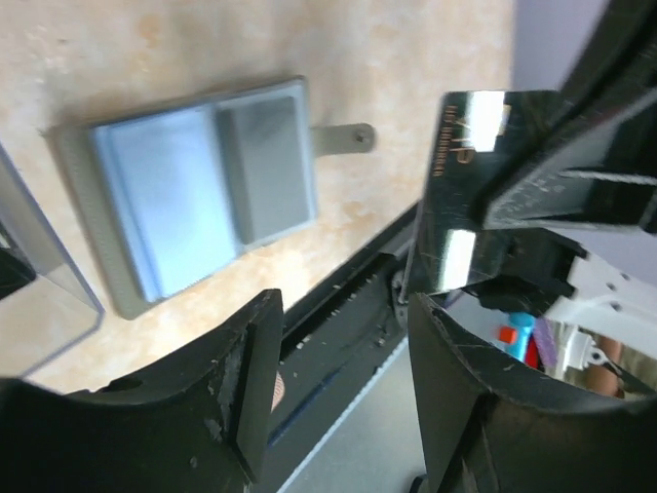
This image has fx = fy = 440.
Which is the more faraway one, point (185, 177) or point (625, 196)? point (185, 177)
Point (133, 123) from point (610, 118), distance? (Unit: centimetres) A rough figure will do. Say it as you would aloud. twenty-one centimetres
What's the length of the vector from point (558, 339) to point (185, 177)? (Unit: centimetres) A rough figure will do. Say it as you would aloud. one hundred thirty centimetres
How far are point (625, 196) and point (258, 370) from each other? (Unit: centimetres) A rough figure will do. Say it as you would aloud. eighteen centimetres
Depth-wise, which is further back, point (84, 145) or point (610, 118)? point (84, 145)
Estimate the camera's range to point (258, 370). (Unit: centimetres) A rough figure will do. Say it as you would aloud. eleven centimetres
